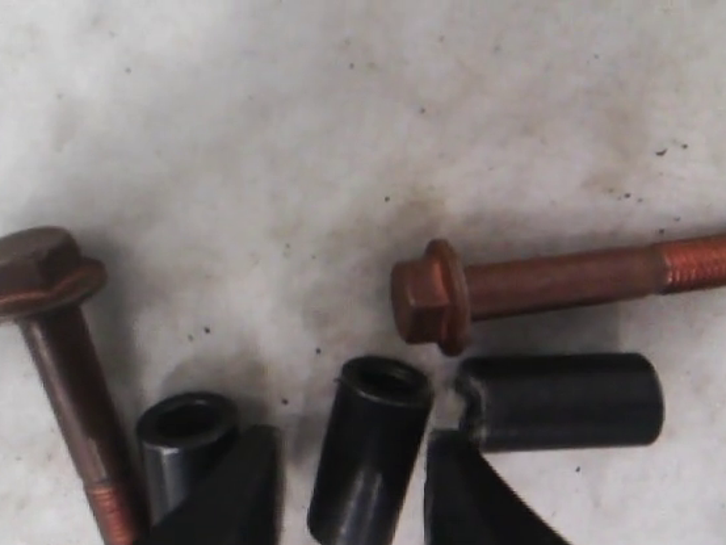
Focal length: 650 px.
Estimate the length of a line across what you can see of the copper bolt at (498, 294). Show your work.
Physical size ≈ 5.6 cm
Opposite edges: (391, 298), (698, 289)
Apparent size = √((698 − 391)² + (298 − 289)²) = 307 px
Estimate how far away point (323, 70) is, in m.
0.105
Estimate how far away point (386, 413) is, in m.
0.113
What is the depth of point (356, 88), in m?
0.106
